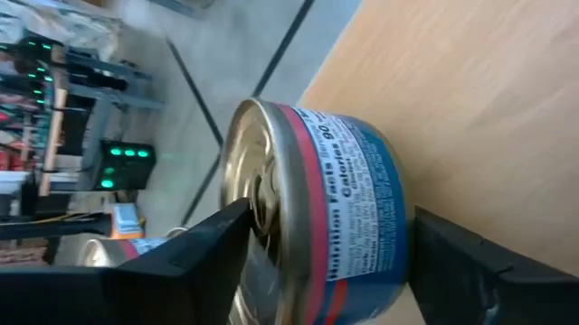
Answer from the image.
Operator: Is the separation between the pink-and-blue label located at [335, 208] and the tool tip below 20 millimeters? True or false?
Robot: False
